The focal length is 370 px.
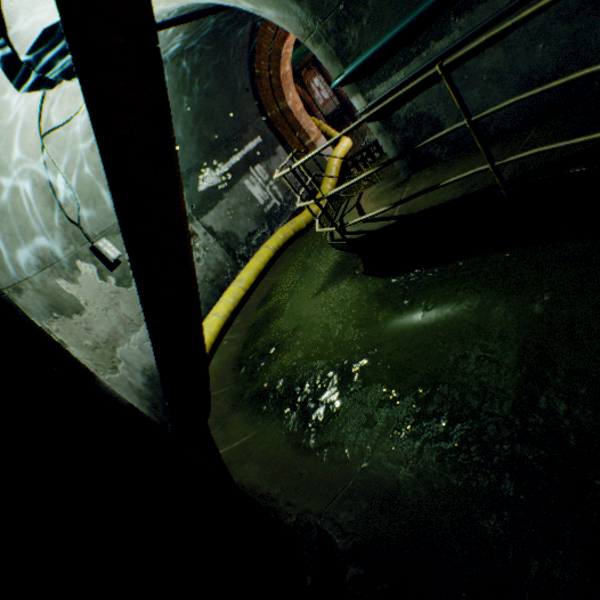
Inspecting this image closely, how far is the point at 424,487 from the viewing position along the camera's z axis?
2625mm

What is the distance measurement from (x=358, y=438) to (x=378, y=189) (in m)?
3.90

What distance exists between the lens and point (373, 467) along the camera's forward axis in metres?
3.02

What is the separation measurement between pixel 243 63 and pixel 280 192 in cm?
332

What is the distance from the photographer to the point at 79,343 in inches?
189

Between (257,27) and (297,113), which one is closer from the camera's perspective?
(257,27)

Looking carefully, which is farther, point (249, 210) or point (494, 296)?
point (249, 210)

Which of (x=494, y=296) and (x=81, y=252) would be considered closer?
(x=494, y=296)

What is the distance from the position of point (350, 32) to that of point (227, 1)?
1.53 meters

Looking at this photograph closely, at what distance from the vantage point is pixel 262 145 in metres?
10.2

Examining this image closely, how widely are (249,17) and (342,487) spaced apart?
904cm

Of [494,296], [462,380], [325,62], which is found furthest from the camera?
[325,62]

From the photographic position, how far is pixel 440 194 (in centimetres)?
408

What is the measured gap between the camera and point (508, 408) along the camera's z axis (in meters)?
2.84

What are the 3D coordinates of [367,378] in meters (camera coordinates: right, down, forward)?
(0.79, 0.90, 4.22)

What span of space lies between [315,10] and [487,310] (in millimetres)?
3925

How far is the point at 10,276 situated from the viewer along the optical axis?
4389 mm

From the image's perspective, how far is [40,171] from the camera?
5227mm

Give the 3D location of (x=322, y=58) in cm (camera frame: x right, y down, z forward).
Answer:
(29, -311, 456)

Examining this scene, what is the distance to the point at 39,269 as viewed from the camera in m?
5.01

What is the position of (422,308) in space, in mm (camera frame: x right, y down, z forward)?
(1527, 105, 4463)

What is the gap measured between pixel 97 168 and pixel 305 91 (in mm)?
27822

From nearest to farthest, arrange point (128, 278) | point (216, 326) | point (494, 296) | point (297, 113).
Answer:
1. point (494, 296)
2. point (128, 278)
3. point (216, 326)
4. point (297, 113)
